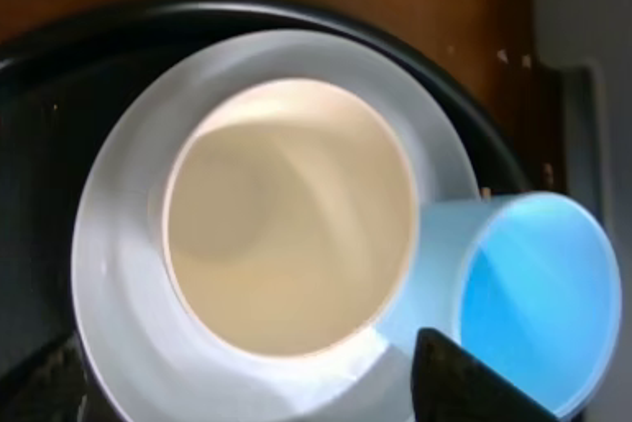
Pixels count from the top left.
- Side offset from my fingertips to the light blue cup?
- Estimate: 10.6 cm right.
